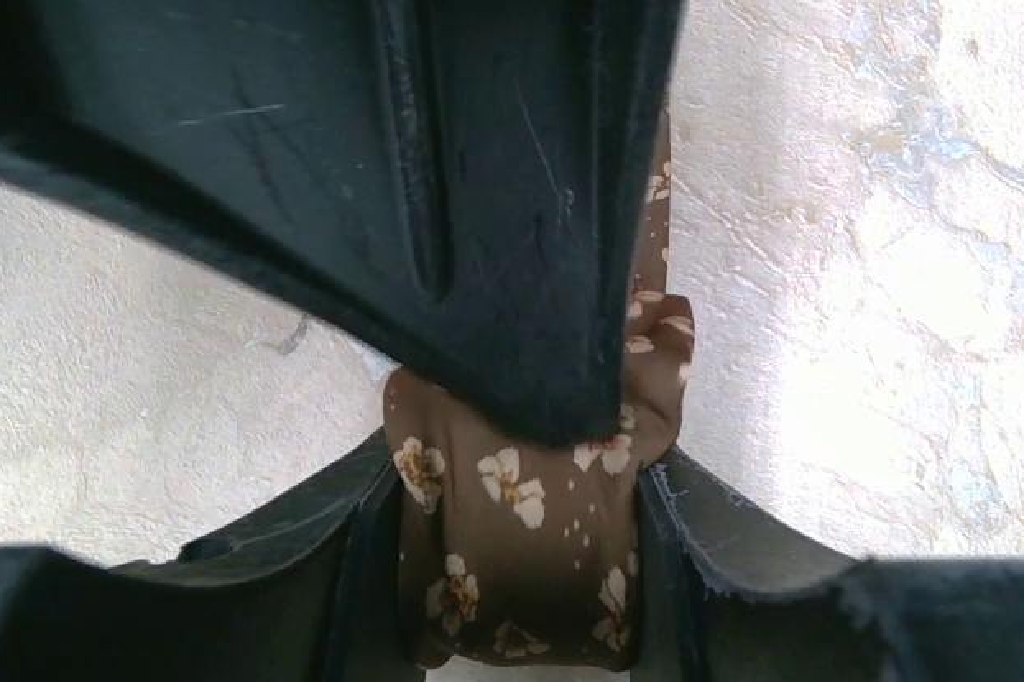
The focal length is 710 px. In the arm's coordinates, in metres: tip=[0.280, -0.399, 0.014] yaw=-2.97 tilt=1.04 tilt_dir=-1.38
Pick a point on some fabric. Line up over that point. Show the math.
Fabric: at (516, 529)
Where the gripper would land: (532, 407)
Gap right in the image ≈ 0.003 m
Gap up in the image ≈ -0.019 m
Image right, in the arm's axes = (cos(yaw), sin(yaw)) = (cos(-2.97), sin(-2.97)) = (-0.985, -0.171)
Image up, in the arm's axes = (-sin(yaw), cos(yaw)) = (0.171, -0.985)
Move = gap right * image right + gap up * image up = 0.003 * (-0.985, -0.171) + (-0.019) * (0.171, -0.985) = (-0.006, 0.018) m
Goal = tip + move = (0.280, -0.399) + (-0.006, 0.018) = (0.274, -0.381) m
Distance to move = sqrt((-0.006)^2 + 0.018^2) = 0.019 m
Lined up before the move (within 0.02 m)? 0.019 < 0.02, so yes
